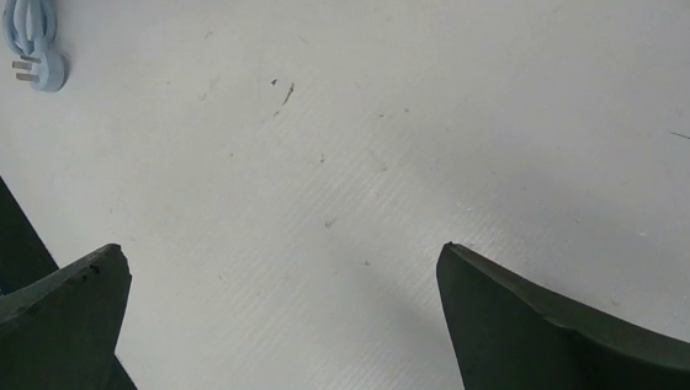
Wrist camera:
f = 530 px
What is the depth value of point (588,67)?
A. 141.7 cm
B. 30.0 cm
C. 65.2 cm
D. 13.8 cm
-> B.
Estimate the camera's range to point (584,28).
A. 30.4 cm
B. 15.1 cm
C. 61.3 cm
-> A.
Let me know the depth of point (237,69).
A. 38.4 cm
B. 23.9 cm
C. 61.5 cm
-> A.
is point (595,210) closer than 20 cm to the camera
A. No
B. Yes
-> A.
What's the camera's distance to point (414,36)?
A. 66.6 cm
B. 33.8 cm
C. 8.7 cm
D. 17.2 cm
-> B.
